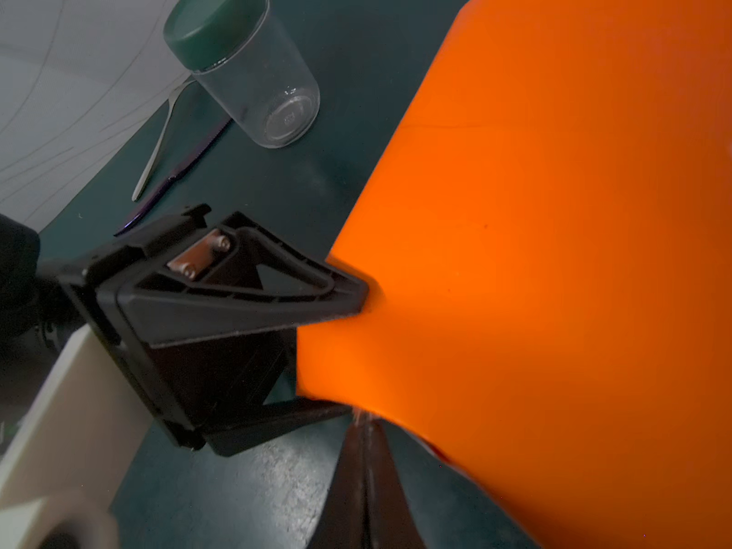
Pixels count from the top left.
Measured from the camera, the point at (285,66) is 260mm away.
Between the point at (285,66) and the point at (356,83), the distance is 80mm.
The camera sees the point at (436,94) at a depth of 151mm.
The distance from the camera to the point at (356,83) is 311mm.
Between the point at (255,24) and the point at (468,220), the more distant from the lens is the point at (255,24).
The distance separating the point at (436,94) and the point at (576,331) is roughly 116mm.
In this image, the depth of the point at (471,219) is roughly 117mm.
The distance between the lens and the point at (576,331) is 95mm.
